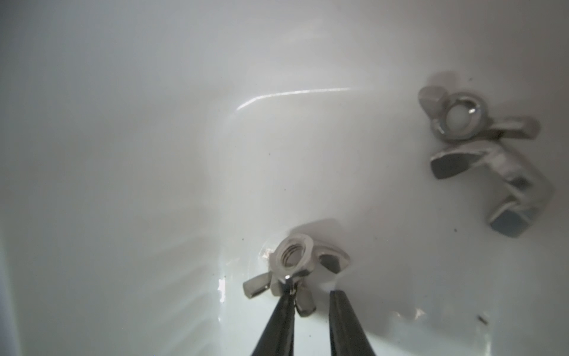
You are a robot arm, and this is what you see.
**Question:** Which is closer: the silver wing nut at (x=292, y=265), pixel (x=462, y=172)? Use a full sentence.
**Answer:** Weighing the silver wing nut at (x=292, y=265) against pixel (x=462, y=172) for camera distance, the nearer is pixel (x=462, y=172).

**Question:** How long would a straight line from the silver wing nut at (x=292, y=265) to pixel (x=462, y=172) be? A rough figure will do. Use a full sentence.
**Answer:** The segment joining the silver wing nut at (x=292, y=265) and pixel (x=462, y=172) has a length of 8 cm.

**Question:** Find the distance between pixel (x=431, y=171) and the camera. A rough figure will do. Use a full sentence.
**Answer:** The estimated depth of pixel (x=431, y=171) from the camera is 8 cm.

